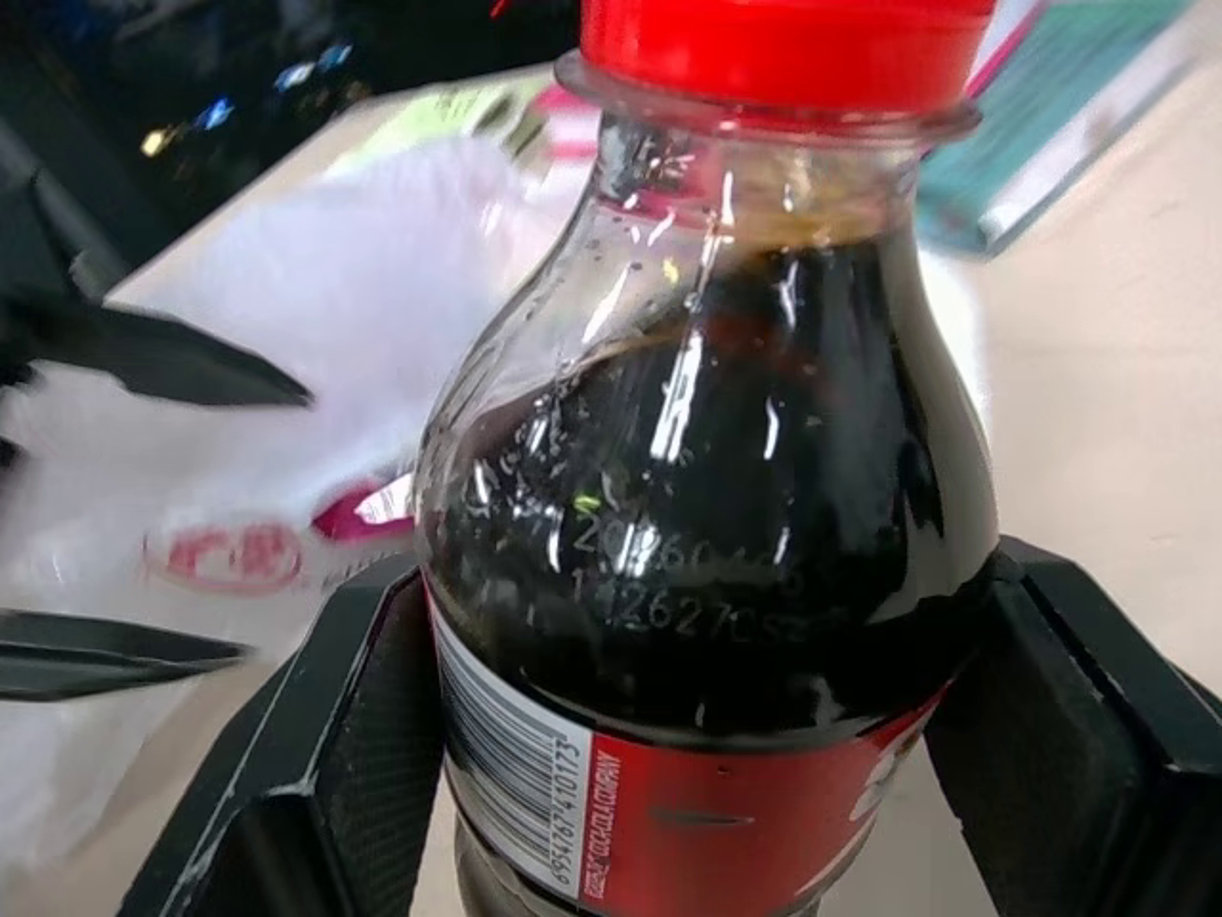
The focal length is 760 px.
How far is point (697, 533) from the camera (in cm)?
6.0
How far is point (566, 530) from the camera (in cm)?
6.3
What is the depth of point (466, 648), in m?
0.067
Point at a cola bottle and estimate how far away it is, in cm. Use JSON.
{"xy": [655, 707], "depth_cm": 5.9}
